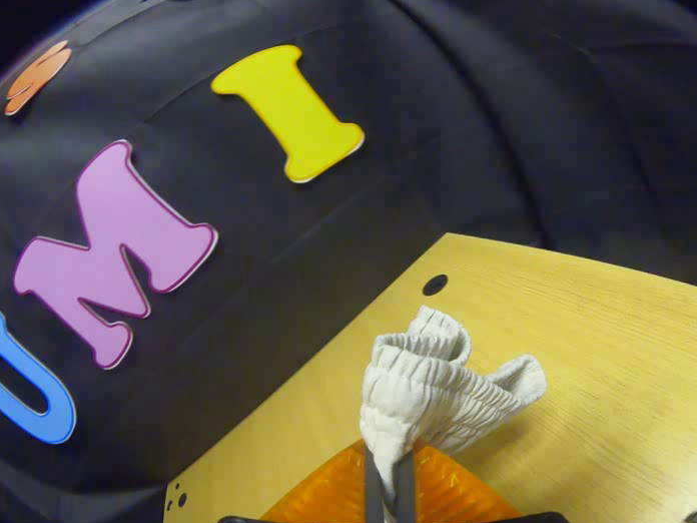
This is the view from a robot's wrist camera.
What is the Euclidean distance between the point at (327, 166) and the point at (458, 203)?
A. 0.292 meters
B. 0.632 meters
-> A
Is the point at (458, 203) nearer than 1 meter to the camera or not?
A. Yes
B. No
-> A
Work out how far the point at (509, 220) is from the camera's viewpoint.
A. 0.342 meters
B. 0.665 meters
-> B
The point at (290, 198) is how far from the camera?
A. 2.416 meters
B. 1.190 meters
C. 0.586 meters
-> C
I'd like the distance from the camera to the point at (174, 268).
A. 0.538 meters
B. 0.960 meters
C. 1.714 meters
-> A
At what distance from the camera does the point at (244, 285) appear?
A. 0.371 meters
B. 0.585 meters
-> B
